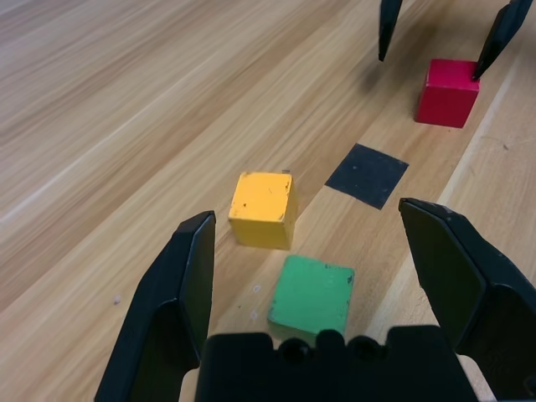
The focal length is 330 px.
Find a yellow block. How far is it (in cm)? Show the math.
Position in the image: (263, 209)
Opposite edges: (259, 247), (267, 172)
Apparent size = sqrt((267 - 259)^2 + (247 - 172)^2) = 75 px
Actual size ≈ 5.3 cm
Distance from the camera = focal length * actual size / apparent size = 330 * 5.3 / 75 = 23.3 cm
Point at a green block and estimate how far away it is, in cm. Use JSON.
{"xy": [311, 293], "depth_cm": 17.5}
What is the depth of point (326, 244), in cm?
23.3
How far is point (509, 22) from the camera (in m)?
0.233
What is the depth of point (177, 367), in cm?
8.0
